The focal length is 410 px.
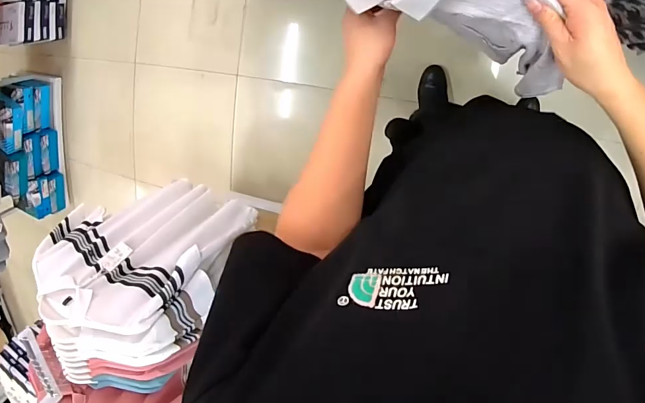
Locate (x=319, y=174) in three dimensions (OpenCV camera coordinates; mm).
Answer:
(-3, -31, 472)

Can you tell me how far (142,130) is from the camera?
6.241 feet

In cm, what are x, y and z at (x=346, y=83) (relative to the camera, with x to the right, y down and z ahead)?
(2.7, -13.7, 46.1)

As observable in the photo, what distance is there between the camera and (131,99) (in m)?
1.85

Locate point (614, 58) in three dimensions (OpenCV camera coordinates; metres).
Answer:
(0.267, -0.128, 0.287)

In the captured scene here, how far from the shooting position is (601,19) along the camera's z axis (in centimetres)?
27.5

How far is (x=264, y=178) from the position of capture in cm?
180.5

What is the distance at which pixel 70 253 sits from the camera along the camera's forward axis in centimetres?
95.3

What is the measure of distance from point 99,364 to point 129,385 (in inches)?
3.50

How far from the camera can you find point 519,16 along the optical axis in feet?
1.12

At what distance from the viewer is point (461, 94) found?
4.934 feet

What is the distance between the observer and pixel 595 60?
0.957ft

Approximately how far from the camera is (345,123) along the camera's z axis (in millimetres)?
466
